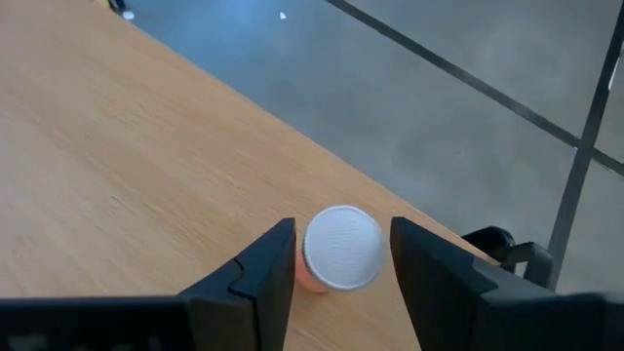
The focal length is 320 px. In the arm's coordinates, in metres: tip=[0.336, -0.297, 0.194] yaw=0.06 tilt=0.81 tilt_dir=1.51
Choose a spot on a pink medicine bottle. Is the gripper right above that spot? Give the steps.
Pink medicine bottle: at (341, 248)
Going straight down, the gripper lands at: (348, 230)
Gap right in the picture ≈ -0.005 m
Gap up in the picture ≈ -0.009 m
Picture right, in the arm's axes = (cos(yaw), sin(yaw)) = (cos(0.06), sin(0.06)) = (0.998, 0.060)
Picture up, in the arm's axes = (-sin(yaw), cos(yaw)) = (-0.060, 0.998)
Move = gap right * picture right + gap up * picture up = -0.005 * (0.998, 0.060) + (-0.009) * (-0.060, 0.998) = (-0.004, -0.009) m
Target = tip + move = (0.336, -0.297) + (-0.004, -0.009) = (0.332, -0.306) m
Distance to move = sqrt((-0.004)^2 + (-0.009)^2) = 0.010 m
Lined up (within 0.02 m)? 0.010 < 0.02, so yes
